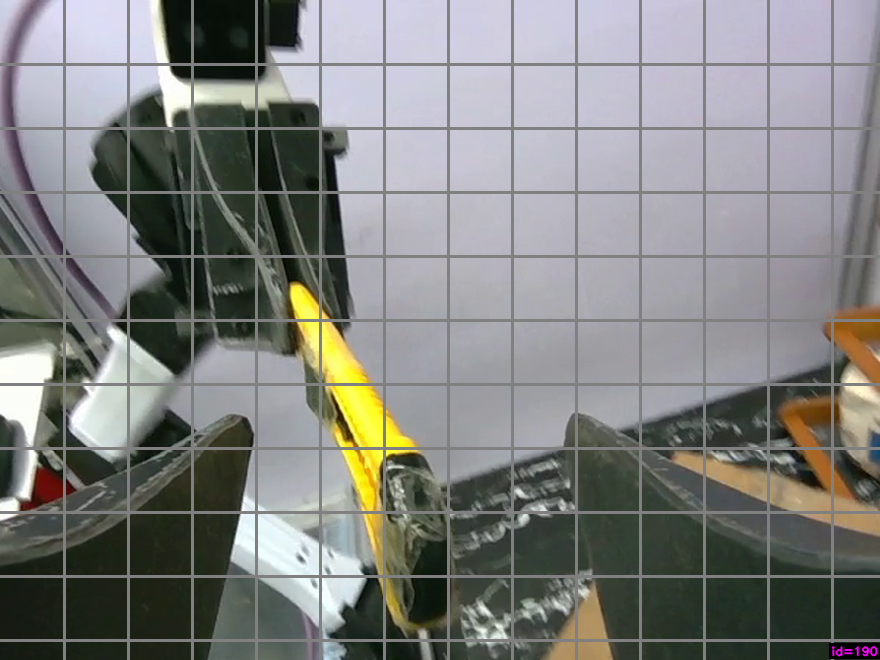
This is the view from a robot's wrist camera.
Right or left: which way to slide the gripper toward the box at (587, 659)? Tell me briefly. The box at (587, 659)? right.
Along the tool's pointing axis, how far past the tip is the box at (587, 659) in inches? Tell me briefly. Approx. 0.8 inches.
